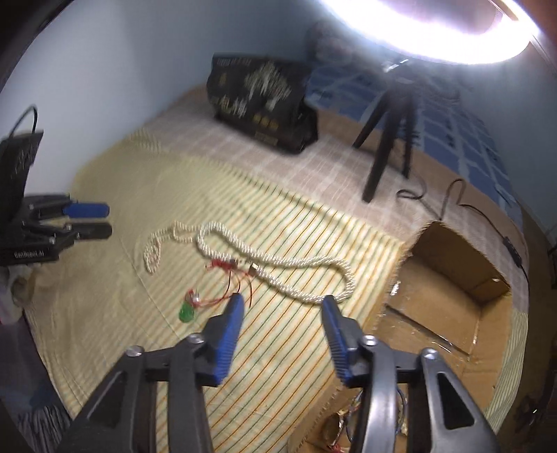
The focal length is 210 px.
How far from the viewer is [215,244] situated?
0.24 m

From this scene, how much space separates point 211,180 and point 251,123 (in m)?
0.13

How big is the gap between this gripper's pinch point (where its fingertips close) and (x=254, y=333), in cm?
8.6

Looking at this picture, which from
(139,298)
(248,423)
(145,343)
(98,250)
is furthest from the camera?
(98,250)

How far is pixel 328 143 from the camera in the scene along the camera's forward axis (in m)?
0.34

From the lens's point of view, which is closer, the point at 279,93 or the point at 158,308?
the point at 158,308

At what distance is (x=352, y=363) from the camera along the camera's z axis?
0.07m

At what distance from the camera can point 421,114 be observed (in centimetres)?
51.1

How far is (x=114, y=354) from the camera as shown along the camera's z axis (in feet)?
0.56

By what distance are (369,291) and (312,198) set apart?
138 millimetres

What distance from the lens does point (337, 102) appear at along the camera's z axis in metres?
0.46

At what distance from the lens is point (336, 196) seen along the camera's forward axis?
0.916ft

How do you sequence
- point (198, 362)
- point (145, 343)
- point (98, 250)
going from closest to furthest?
point (198, 362)
point (145, 343)
point (98, 250)

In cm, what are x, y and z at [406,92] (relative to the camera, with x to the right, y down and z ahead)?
(15.4, -18.3, 18.0)

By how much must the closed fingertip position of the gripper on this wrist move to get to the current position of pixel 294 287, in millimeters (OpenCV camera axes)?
(14, 10, 89)

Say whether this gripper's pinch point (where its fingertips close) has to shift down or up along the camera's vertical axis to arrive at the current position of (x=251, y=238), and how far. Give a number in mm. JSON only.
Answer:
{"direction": "up", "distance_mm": 40}

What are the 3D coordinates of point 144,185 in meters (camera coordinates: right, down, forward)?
(-0.222, -0.093, 0.291)

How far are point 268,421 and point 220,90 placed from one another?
1.638 feet

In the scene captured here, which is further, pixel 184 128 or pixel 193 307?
pixel 184 128

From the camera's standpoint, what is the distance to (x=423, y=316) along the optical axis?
18.9 cm

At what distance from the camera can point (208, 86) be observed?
33.3 centimetres

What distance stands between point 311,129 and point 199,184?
19.6cm

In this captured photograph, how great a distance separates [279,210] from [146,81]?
1.630 feet

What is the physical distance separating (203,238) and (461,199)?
17.43 inches

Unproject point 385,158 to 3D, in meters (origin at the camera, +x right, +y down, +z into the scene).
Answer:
(0.141, -0.112, 0.245)

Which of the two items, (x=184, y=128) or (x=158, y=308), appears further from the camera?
(x=184, y=128)

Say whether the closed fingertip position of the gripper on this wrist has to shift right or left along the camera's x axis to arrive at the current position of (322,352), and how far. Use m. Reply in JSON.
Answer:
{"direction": "right", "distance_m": 0.039}
